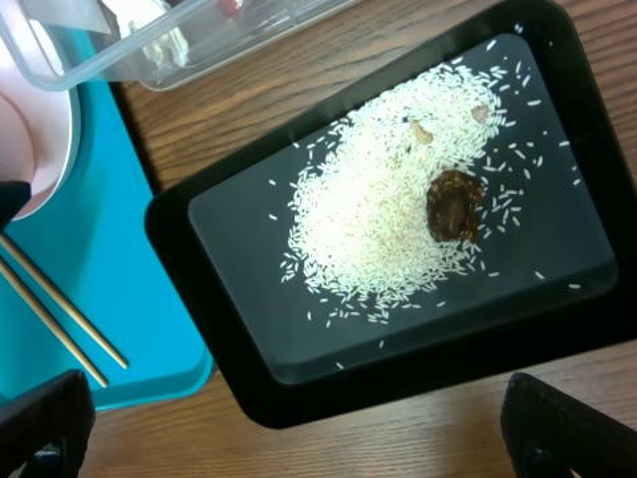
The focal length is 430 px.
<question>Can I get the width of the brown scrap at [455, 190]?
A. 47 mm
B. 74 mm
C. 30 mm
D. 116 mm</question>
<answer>C. 30 mm</answer>
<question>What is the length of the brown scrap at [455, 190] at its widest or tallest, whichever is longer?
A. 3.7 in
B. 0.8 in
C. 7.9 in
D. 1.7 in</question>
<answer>D. 1.7 in</answer>
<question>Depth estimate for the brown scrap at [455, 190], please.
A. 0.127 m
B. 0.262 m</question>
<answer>B. 0.262 m</answer>
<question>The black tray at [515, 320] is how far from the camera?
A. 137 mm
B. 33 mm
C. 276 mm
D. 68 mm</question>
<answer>C. 276 mm</answer>
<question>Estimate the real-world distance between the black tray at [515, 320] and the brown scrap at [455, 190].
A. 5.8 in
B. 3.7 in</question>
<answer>B. 3.7 in</answer>
